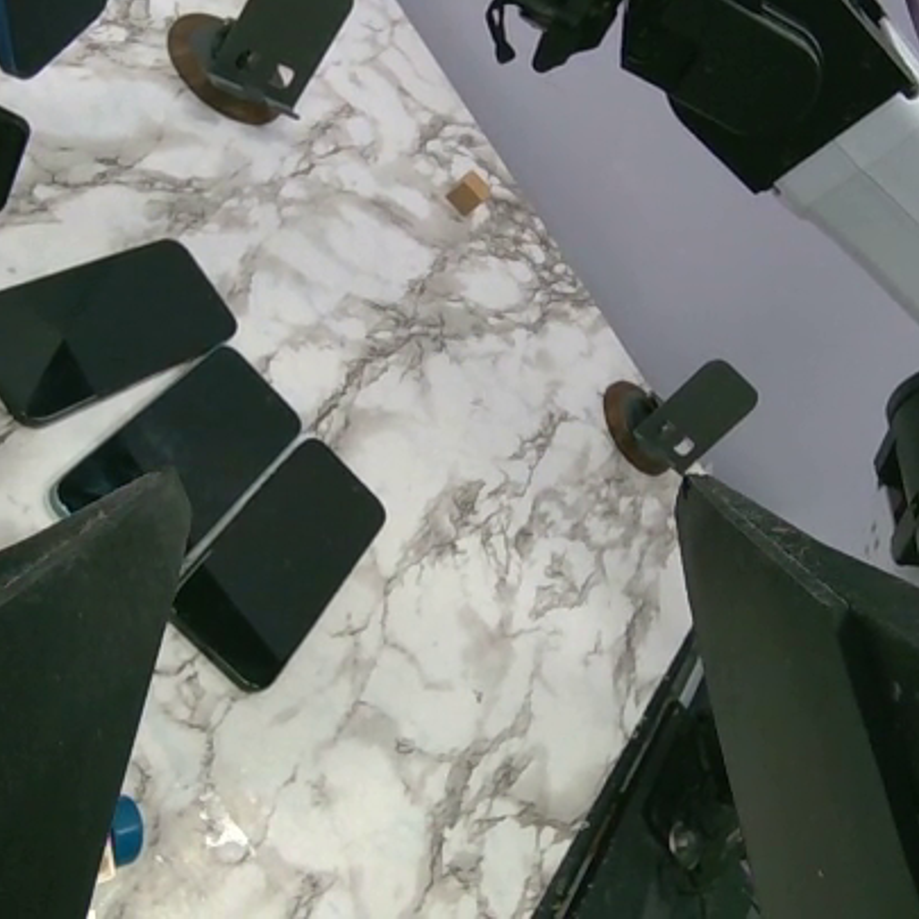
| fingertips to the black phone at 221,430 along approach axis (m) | 0.217 |
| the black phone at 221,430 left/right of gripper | left |
